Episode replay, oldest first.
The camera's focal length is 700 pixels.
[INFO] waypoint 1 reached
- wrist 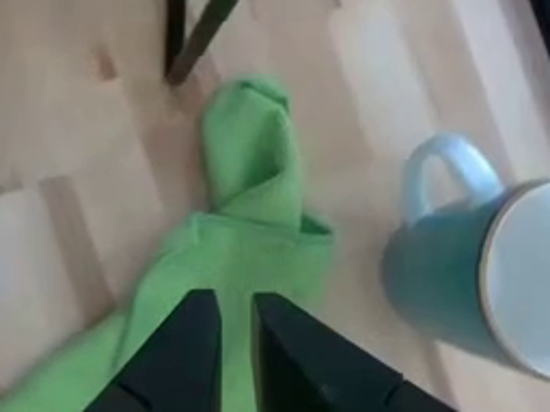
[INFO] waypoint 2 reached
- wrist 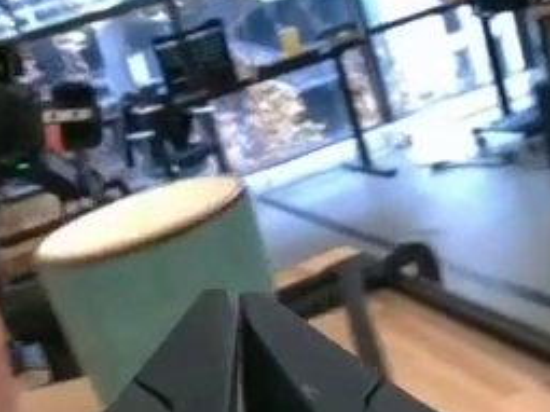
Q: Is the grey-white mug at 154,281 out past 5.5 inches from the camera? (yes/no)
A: Yes.
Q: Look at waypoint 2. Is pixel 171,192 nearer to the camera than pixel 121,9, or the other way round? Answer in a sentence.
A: Pixel 171,192 is nearer the lens.
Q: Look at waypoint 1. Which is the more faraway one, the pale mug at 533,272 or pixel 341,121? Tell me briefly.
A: Pixel 341,121, by depth.
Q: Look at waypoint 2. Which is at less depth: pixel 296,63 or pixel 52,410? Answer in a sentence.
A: Pixel 52,410 is nearer the lens.
